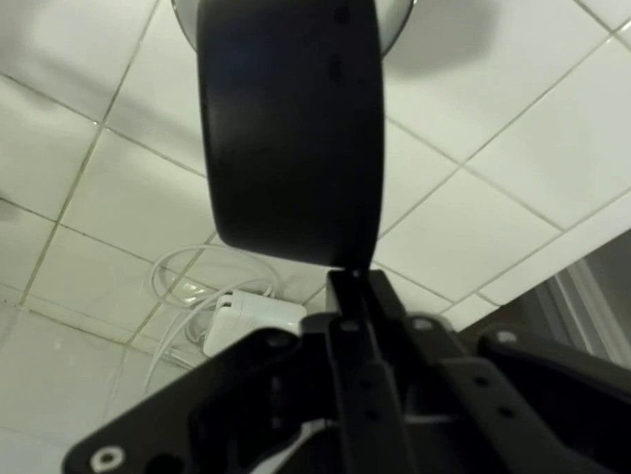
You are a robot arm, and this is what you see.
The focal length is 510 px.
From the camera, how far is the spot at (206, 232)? 17 inches
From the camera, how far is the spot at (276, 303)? 19 inches
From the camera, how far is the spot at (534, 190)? 16 inches
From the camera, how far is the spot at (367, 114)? 5 inches
